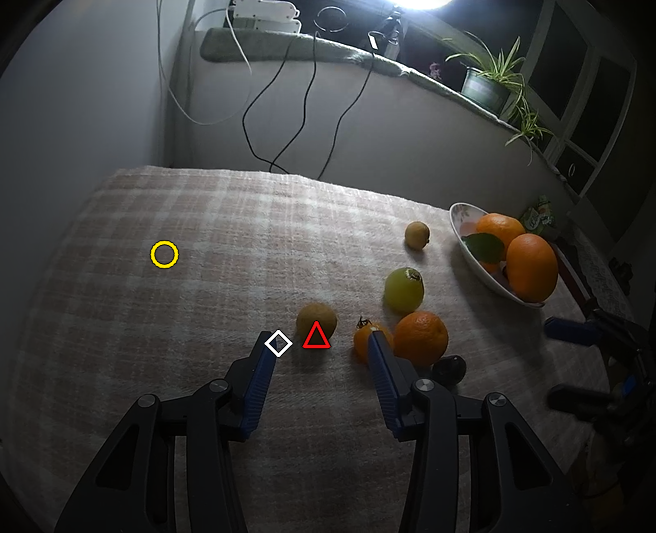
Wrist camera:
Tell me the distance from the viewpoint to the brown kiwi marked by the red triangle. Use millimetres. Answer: 148 mm
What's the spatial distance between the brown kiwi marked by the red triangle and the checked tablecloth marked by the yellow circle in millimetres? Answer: 133 mm
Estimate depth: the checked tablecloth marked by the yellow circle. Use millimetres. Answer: 169 mm
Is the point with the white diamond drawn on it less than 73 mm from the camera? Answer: no
